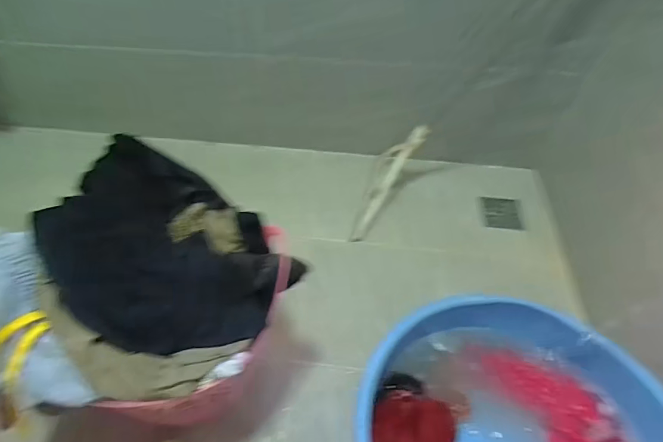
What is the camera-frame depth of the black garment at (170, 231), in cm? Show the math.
Opposite edges: (63, 198), (260, 332)
Actual size parallel to the image plane ~ 34.9 cm
Apparent size = sqrt((260 - 63)**2 + (332 - 198)**2) = 238 px
Focal length ~ 410 px
Distance = focal length * actual size / apparent size = 410 * 34.9 / 238 = 60.1 cm
